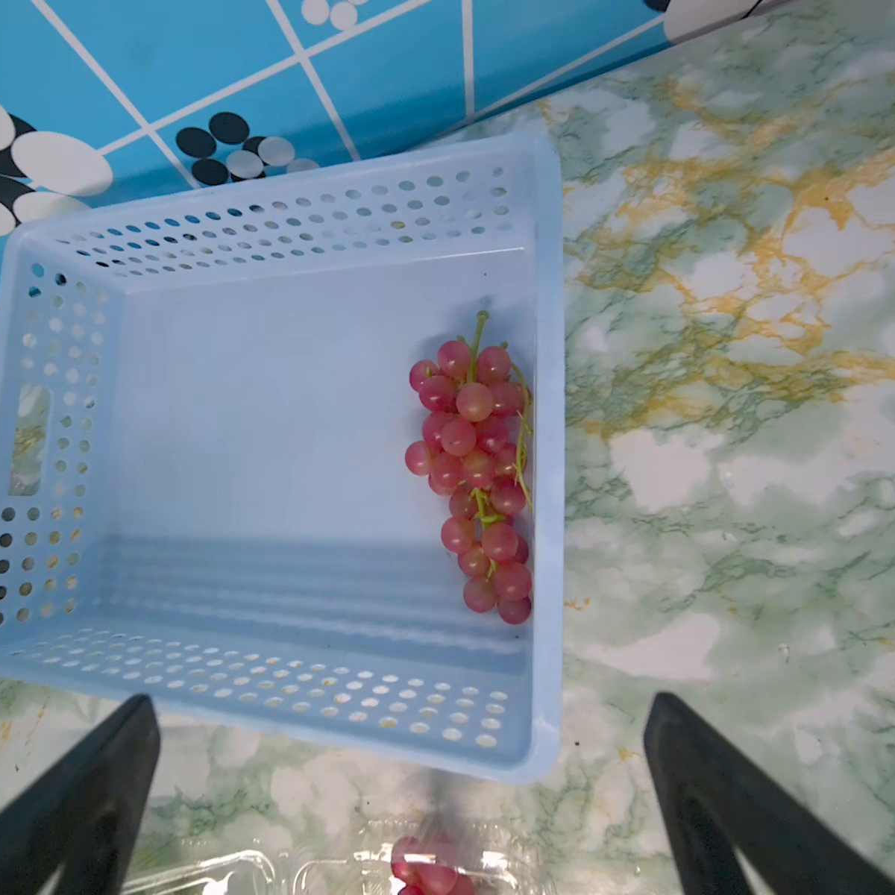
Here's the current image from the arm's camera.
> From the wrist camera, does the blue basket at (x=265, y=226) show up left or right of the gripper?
Should be left.
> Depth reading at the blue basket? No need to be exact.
It's roughly 12 inches from the lens.
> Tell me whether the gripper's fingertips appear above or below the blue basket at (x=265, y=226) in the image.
In the image, the gripper's fingertips are below the blue basket at (x=265, y=226).
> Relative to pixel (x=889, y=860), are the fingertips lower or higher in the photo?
The fingertips are higher in the photo.
